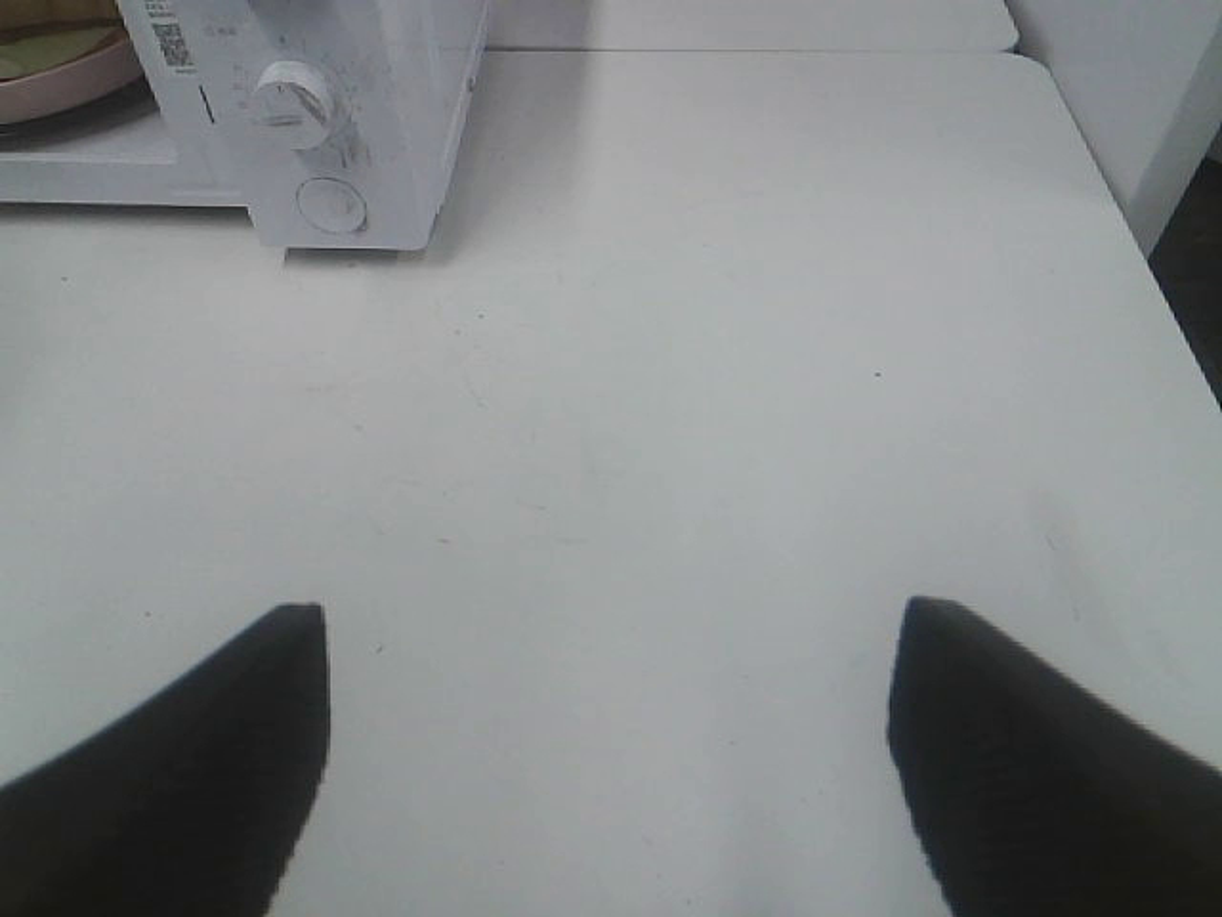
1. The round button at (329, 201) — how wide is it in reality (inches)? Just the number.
1.4
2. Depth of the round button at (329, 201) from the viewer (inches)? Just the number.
19.7
